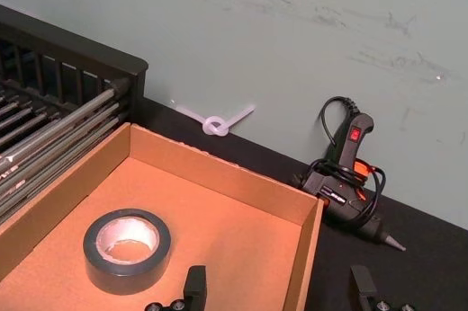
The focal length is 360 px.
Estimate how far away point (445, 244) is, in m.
0.39
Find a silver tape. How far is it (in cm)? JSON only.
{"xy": [112, 274], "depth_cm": 23.1}
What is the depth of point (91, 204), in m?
0.30
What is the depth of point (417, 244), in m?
0.37
